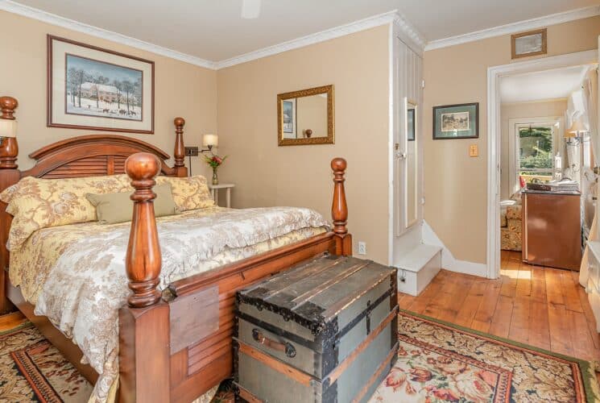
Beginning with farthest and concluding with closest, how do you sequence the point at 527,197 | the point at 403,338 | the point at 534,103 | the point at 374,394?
the point at 534,103 > the point at 527,197 > the point at 403,338 > the point at 374,394

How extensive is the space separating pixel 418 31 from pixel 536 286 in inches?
106

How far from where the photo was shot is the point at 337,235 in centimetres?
244

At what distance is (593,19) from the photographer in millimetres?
2949

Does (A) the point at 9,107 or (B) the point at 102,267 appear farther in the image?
(A) the point at 9,107

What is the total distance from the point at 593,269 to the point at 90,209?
3.65m

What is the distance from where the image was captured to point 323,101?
3498 millimetres

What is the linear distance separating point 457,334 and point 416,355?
44 centimetres

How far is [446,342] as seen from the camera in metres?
2.22

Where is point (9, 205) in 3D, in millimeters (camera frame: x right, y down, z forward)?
(-2039, 31, 2412)

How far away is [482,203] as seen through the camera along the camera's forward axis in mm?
3562

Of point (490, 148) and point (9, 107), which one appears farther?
point (490, 148)

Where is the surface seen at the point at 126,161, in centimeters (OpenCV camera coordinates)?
(-60, -14, 119)

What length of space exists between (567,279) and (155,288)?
12.7 ft

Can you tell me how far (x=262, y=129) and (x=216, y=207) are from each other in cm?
121

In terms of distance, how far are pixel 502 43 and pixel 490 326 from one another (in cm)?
268

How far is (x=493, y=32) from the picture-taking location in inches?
133

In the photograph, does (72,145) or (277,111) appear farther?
(277,111)

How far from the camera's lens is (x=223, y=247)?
1674 mm

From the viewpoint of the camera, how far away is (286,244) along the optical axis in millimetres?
2090

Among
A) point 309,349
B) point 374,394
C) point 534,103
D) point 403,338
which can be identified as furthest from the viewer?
point 534,103

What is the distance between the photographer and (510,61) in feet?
10.9

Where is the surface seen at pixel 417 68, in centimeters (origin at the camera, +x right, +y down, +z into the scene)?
(125, -142, 365)
